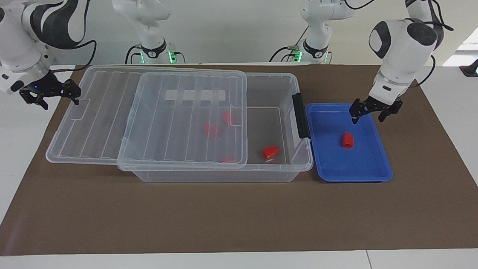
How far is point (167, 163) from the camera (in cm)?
75.0
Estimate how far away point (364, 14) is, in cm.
177.0
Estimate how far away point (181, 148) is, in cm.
78.5
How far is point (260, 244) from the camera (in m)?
0.798
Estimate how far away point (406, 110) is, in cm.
111.5
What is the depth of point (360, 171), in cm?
94.0
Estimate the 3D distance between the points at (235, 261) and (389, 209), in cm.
53.0
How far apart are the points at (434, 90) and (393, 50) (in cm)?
73.3
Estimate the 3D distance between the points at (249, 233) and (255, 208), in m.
0.081
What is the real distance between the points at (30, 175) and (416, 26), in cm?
125.0
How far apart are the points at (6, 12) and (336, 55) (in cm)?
197.2
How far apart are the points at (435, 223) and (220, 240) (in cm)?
69.6
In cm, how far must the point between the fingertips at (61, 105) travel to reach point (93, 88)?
10.8
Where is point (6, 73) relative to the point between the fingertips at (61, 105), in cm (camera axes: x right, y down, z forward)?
-0.9, -7.0, -19.8
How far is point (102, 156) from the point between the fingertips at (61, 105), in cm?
25.7
